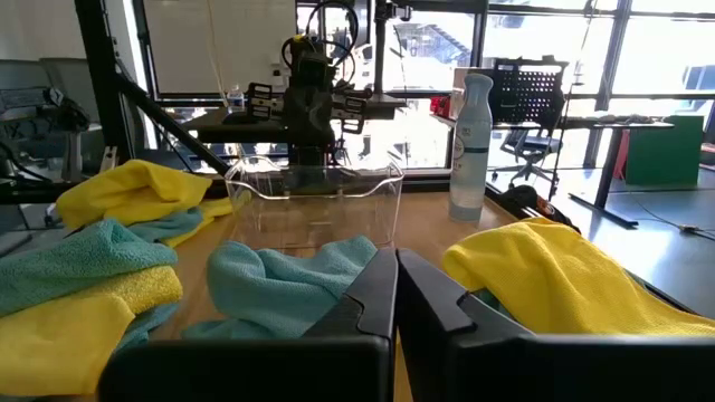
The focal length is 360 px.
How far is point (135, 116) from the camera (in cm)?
70.0
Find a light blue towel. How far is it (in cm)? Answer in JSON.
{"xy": [177, 223], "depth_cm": 52.4}
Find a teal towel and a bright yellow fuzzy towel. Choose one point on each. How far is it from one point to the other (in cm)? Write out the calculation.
Teal towel: pixel (50, 271), depth: about 31.7 cm
Bright yellow fuzzy towel: pixel (60, 335), depth: about 28.3 cm
Difference in the image plane: about 5.7 cm
Depth difference = 31.7 - 28.3 = 3.4 cm
Distance = sqrt(difference in the image plane^2 + depth difference^2) = sqrt(5.7^2 + 3.4^2) = 6.6 cm
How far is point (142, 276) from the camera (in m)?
0.36
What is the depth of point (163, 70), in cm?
321.9
